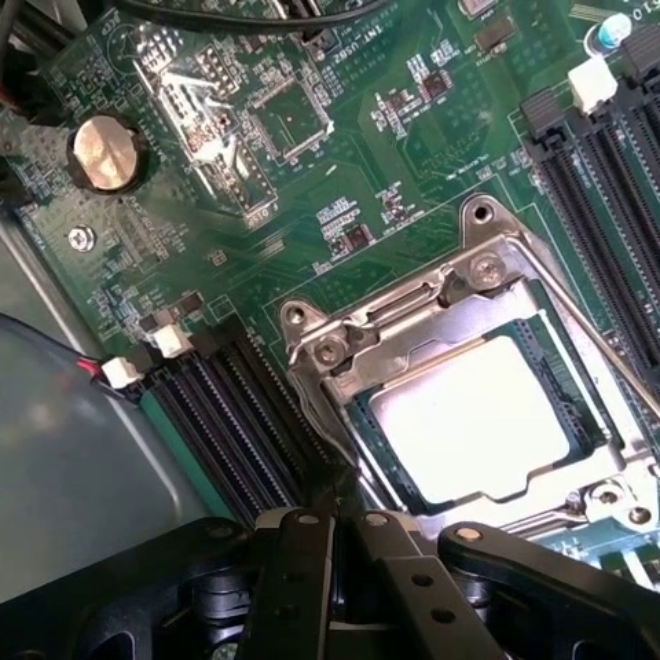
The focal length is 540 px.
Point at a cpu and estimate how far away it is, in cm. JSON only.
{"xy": [488, 417], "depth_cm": 14.3}
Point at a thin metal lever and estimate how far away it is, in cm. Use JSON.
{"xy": [646, 399], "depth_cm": 13.5}
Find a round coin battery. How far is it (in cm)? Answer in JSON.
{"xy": [107, 153], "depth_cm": 15.0}
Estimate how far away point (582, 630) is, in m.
0.081
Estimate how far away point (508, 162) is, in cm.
13.1
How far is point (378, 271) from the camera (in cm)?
14.7
